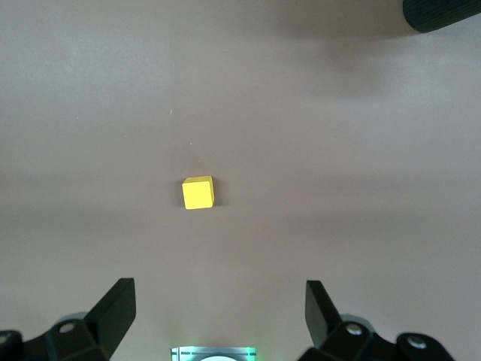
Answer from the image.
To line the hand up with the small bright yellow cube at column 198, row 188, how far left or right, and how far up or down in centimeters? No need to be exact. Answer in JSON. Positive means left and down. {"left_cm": 6, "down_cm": -1}
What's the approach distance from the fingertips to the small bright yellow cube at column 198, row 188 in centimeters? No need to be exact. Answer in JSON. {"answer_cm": 36}
